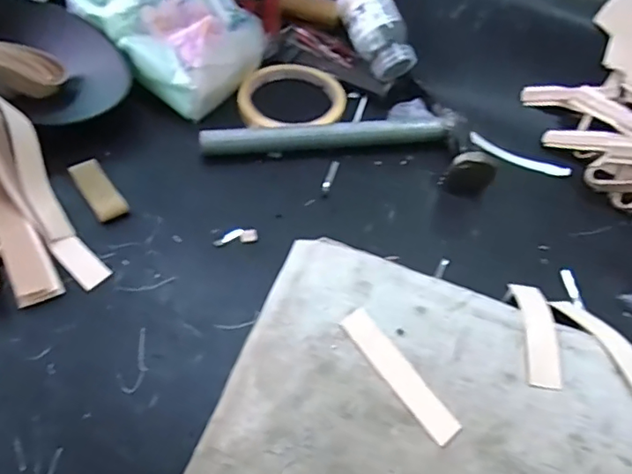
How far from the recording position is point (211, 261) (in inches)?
15.87

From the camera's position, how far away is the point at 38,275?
371 millimetres

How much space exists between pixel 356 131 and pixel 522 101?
166mm

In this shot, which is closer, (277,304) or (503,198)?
(277,304)

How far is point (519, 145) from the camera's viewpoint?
1.630 feet

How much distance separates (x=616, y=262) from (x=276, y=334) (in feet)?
0.884

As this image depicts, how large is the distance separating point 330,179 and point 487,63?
0.676 feet

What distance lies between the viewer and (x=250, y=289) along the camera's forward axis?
15.39 inches

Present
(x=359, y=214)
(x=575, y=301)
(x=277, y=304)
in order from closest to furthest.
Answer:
(x=277, y=304) < (x=575, y=301) < (x=359, y=214)

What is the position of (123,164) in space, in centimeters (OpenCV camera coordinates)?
(-15.4, -5.8, 45.4)

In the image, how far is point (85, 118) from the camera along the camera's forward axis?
453 millimetres

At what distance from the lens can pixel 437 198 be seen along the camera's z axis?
1.498 ft

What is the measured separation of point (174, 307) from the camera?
1.234 feet

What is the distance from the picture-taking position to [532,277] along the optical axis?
0.411 m

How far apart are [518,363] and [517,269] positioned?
9.8 cm

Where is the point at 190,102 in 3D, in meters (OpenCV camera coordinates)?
(-0.105, -0.113, 0.473)

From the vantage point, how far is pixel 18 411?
320mm

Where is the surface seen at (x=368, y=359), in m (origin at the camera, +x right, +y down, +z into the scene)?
(0.031, 0.071, 0.329)

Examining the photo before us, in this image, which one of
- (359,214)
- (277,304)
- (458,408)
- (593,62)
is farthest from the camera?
(593,62)

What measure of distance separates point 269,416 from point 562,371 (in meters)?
0.176

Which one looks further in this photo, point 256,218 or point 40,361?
point 256,218

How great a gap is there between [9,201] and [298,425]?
0.264 meters

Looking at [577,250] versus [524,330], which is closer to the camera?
[524,330]
